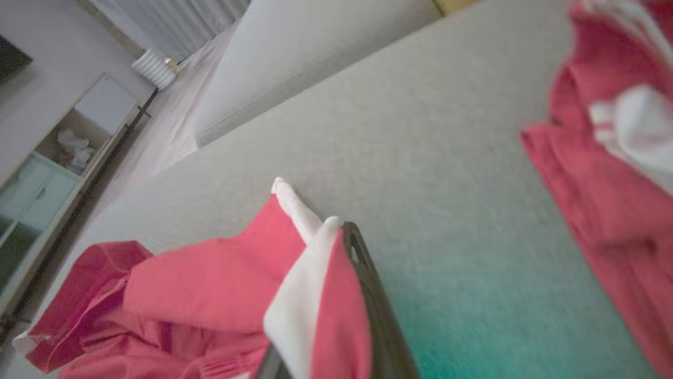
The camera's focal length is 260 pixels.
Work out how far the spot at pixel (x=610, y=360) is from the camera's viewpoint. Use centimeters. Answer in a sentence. The distance between the lens and the spot at pixel (x=610, y=360) is 8.6 cm.
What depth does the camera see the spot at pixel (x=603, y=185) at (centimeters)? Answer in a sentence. The spot at pixel (x=603, y=185) appears at a camera distance of 9.3 cm.
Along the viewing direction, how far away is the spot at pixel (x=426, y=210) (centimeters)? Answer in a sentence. The spot at pixel (x=426, y=210) is at a depth of 14.5 cm.
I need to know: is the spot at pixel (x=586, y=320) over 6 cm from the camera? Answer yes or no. yes
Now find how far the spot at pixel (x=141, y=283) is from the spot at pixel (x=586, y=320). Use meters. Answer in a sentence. Taking depth into account, the spot at pixel (x=586, y=320) and the spot at pixel (x=141, y=283) are 0.225 m apart.
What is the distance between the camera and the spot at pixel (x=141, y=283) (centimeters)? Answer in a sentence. The estimated depth of the spot at pixel (x=141, y=283) from the camera is 15.7 cm.
